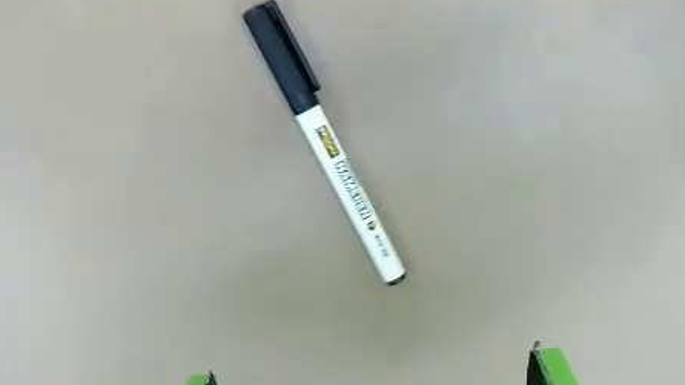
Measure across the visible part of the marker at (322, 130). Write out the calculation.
Physical size ~ 13.8 cm
Edge pixels: (258, 6), (400, 281)
Size in pixels = sqrt((400 - 258)**2 + (281 - 6)**2) = 309 px
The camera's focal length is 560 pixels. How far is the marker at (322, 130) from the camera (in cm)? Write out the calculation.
Distance from the camera = focal length * physical size / size in pixels = 560 * 13.8 / 309 = 25.0 cm
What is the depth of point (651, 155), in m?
0.235
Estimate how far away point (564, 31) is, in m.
0.226
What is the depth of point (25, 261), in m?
0.273
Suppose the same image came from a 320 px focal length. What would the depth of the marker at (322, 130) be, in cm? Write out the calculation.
Distance from the camera = focal length * physical size / size in pixels = 320 * 13.8 / 309 = 14.3 cm
